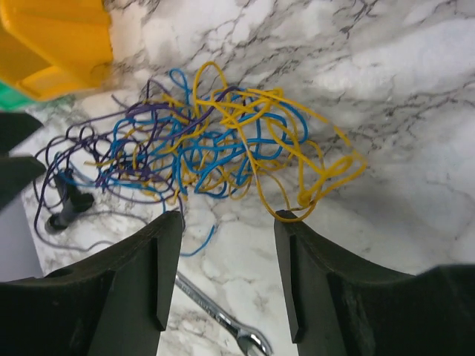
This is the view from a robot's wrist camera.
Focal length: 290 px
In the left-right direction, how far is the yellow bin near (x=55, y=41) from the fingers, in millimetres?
130 millimetres left, roughly.
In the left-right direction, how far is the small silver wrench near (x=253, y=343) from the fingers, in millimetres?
17 millimetres right, roughly.
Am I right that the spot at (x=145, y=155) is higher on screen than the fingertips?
Yes.
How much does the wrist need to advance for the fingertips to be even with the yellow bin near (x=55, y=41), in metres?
About 0.137 metres.
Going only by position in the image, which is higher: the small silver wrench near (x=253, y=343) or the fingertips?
The fingertips are higher in the image.
